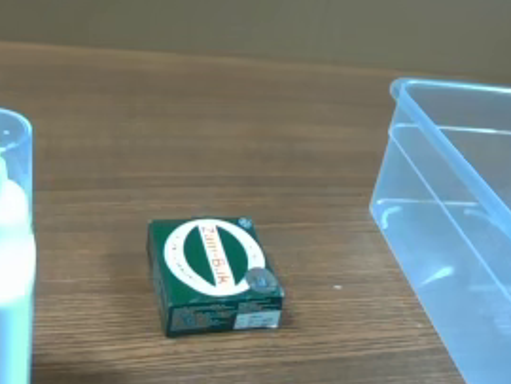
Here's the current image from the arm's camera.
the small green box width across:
0.064 metres
